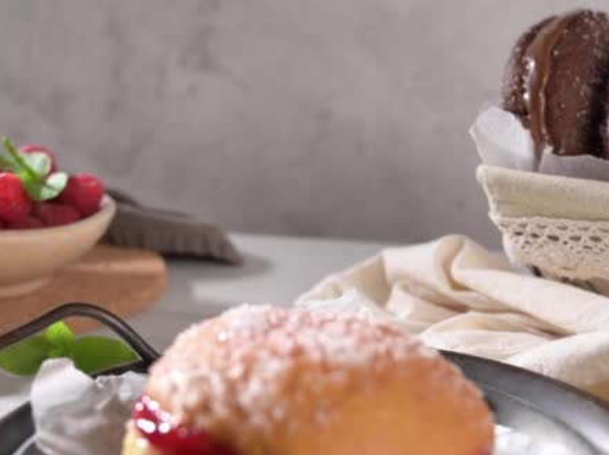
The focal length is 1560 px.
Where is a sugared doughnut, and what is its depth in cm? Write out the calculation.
Location: (565, 80)
Opposite edges: (540, 152), (583, 10)
Span in the image = √((583 - 540)² + (152 - 10)²) = 148 px
Physical span ≈ 6.3 cm
Depth = focal length × physical span / span in the image = 1560 × 6.3 / 148 = 66.4 cm
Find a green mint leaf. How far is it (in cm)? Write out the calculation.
Location: (101, 354)
Opposite edges: (70, 355), (135, 354)
Span in the image = √((135 - 70)² + (355 - 354)²) = 65 px
Physical span ≈ 2.6 cm
Depth = focal length × physical span / span in the image = 1560 × 2.6 / 65 = 62.4 cm
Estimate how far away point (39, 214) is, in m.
0.734
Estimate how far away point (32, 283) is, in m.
0.742
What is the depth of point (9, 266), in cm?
71.6
